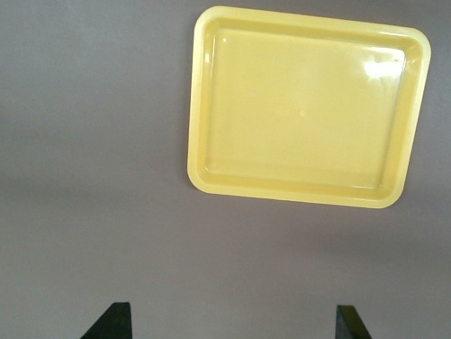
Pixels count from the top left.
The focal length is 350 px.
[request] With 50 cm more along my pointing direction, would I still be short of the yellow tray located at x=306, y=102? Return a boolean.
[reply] False
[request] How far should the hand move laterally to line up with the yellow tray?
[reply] Right: 8.6 cm.
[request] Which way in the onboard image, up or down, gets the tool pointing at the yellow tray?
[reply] Up.
